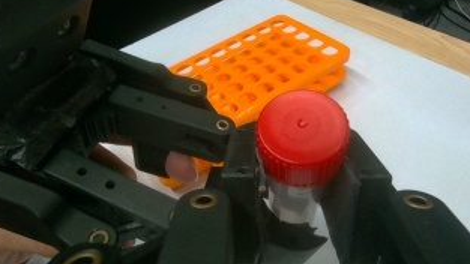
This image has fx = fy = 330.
Q: Would you say the red cap is wider than 4 centimeters?
A: no
